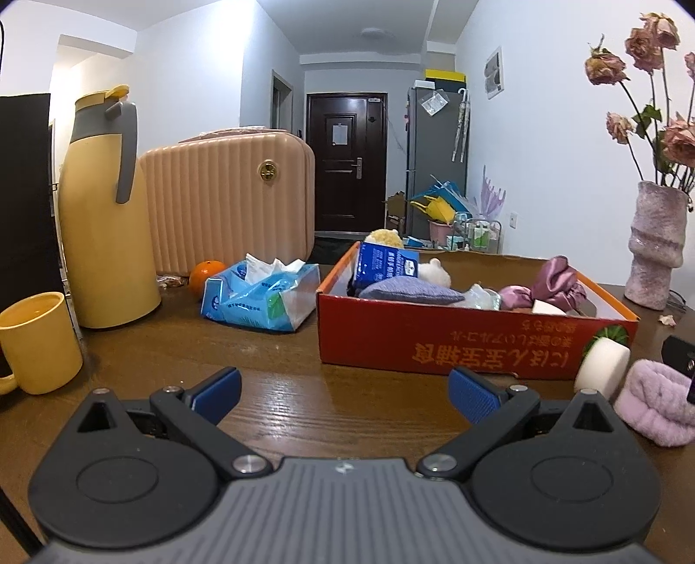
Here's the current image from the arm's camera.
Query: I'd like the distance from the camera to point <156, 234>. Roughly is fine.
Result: ~47 cm
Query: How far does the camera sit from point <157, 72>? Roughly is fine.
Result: ~218 cm
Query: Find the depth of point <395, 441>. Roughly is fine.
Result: ~21 cm
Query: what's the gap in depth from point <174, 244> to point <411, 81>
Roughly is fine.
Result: ~331 cm
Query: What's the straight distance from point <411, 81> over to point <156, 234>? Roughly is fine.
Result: ~451 cm
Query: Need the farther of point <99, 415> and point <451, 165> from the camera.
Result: point <451, 165>
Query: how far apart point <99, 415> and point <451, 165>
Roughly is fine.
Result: ~306 cm
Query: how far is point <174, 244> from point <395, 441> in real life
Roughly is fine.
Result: ~45 cm
